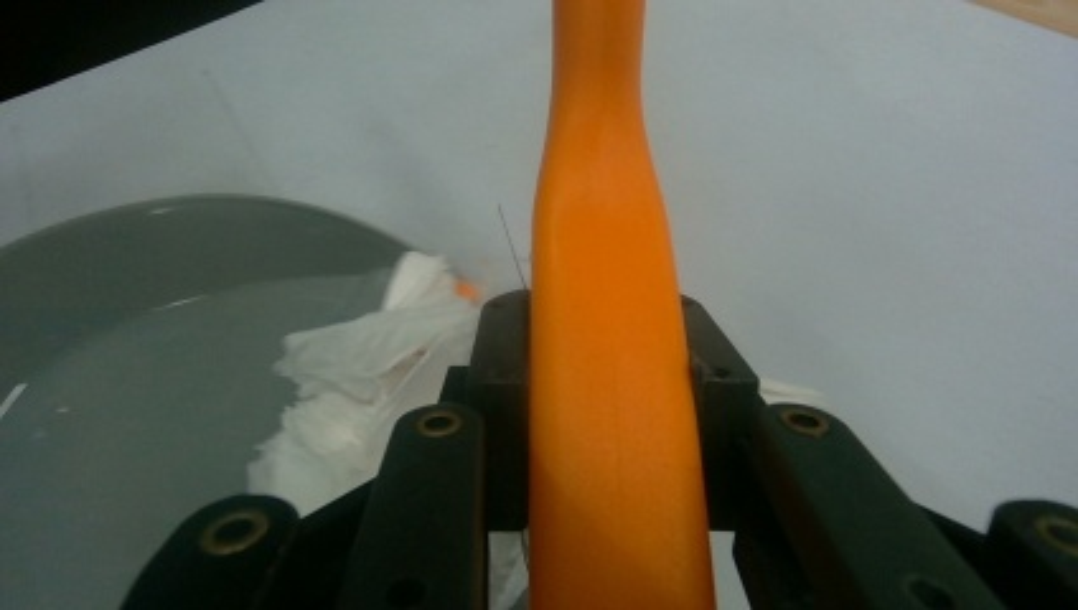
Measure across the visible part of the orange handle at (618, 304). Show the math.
Actual size ≈ 2.2 cm
Opposite edges: (531, 307), (676, 303)
Size in the image = √((676 − 531)² + (307 − 303)²) = 145 px
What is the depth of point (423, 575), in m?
0.05
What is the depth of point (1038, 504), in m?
0.06
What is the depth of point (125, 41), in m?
0.30
